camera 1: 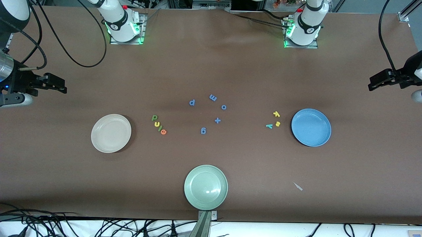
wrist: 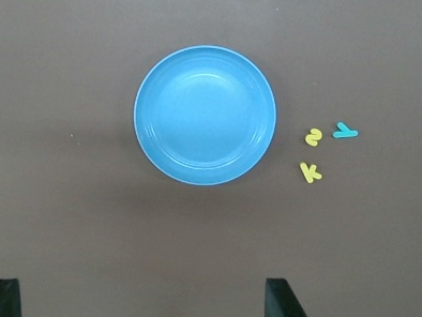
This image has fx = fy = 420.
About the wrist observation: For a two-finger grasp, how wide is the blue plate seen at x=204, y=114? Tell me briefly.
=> In reality, the blue plate seen at x=204, y=114 is 0.197 metres wide.
